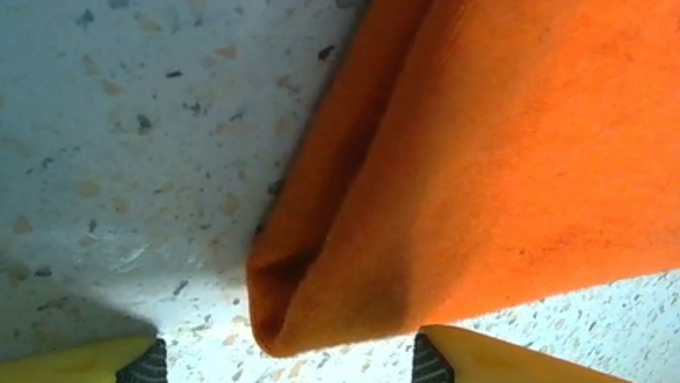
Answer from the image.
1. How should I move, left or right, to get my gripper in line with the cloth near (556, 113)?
right
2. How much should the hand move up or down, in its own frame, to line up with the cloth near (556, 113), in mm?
up: 24 mm
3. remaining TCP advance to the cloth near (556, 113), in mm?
roughly 33 mm
